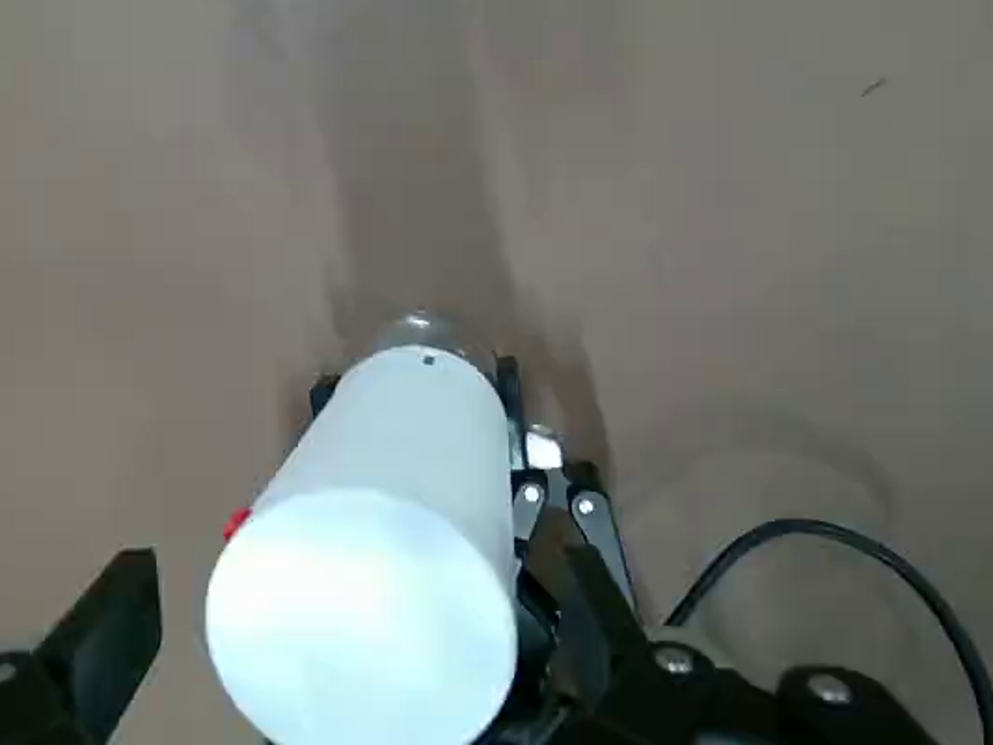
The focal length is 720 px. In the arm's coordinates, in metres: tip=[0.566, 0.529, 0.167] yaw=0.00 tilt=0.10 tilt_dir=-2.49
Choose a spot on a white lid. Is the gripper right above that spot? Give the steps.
White lid: at (358, 623)
Where the gripper would land: (365, 553)
Gap right in the picture ≈ 0.003 m
Gap up in the picture ≈ 0.005 m, ignoring height (the point only appears below the landing spot because of the viewpoint)
Picture right, in the arm's axes = (cos(yaw), sin(yaw)) = (cos(0.00), sin(0.00)) = (1.000, 0.000)
Picture up, in the arm's axes = (-sin(yaw), cos(yaw)) = (0.000, 1.000)
Move = gap right × picture right + gap up × picture up = 0.003 × (1.000, 0.000) + 0.005 × (0.000, 1.000) = (0.003, 0.005) m
New position = tip + move = (0.566, 0.529) + (0.003, 0.005) = (0.569, 0.534) m
Distance to move = √(0.003² + 0.005²) = 0.006 m
Lined up (within 0.02 m)? 0.006 < 0.02, so yes
